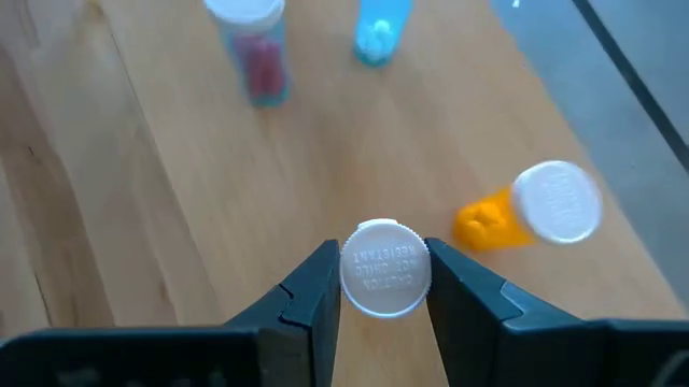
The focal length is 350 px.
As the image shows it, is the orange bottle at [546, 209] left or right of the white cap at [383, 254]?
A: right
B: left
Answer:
A: right
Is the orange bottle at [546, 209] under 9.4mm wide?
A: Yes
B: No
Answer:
B: No
